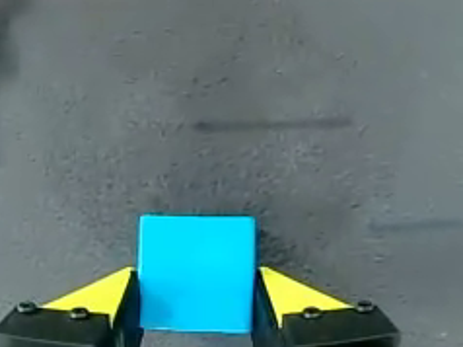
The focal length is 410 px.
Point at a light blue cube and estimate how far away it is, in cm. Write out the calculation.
Position in the image: (197, 271)
Opposite edges: (136, 273), (255, 276)
Size in the image = √((255 − 136)² + (276 − 273)²) = 119 px
True size ≈ 2.9 cm
Depth = focal length × true size ÷ size in the image = 410 × 2.9 ÷ 119 = 10.0 cm
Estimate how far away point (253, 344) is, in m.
0.10
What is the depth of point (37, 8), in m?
0.16
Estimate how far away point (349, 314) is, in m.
0.07
